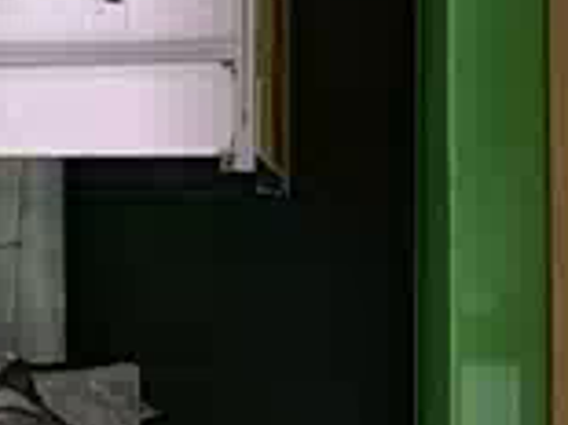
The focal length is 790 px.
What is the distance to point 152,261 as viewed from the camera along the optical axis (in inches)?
51.27

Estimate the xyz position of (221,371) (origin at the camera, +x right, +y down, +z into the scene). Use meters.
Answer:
(-0.099, 0.257, 1.266)

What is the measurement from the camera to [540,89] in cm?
47.1

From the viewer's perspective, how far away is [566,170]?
427 mm

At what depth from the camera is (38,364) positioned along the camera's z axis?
121.0 cm

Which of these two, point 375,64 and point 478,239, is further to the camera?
point 375,64

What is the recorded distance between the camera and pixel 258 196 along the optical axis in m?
1.30

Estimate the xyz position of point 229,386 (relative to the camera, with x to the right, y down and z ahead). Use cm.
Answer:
(-8.7, 28.1, 126.2)

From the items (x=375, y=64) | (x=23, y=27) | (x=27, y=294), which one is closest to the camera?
(x=23, y=27)

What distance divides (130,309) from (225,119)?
1.633ft

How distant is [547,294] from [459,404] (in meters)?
0.08

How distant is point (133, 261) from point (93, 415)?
42.8 centimetres

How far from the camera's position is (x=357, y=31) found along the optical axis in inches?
51.55

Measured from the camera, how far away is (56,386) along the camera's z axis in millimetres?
971

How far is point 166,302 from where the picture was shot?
1.29m

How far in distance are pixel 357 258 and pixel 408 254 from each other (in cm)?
8.2

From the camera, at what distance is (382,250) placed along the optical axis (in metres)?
1.26

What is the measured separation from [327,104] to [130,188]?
1.144 feet

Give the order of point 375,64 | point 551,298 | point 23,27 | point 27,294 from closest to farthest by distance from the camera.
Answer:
point 551,298 < point 23,27 < point 27,294 < point 375,64

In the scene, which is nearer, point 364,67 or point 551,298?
point 551,298

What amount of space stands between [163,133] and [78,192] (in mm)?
460

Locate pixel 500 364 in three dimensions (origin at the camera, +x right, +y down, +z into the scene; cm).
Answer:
(12.8, 9.0, 45.3)

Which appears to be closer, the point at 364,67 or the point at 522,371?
the point at 522,371
